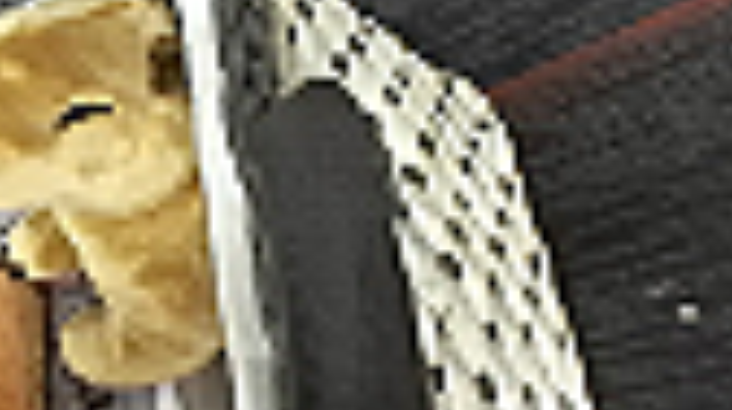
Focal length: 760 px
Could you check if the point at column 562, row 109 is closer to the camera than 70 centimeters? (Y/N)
Y
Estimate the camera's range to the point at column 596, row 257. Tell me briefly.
About 36.8 centimeters.
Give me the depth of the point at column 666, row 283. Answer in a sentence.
It's 35.8 centimeters away.
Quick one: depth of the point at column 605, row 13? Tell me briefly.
Approximately 35.6 centimeters.
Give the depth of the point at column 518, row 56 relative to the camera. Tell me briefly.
37.3 centimeters.
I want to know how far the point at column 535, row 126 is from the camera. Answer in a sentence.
It's about 37.3 centimeters away.
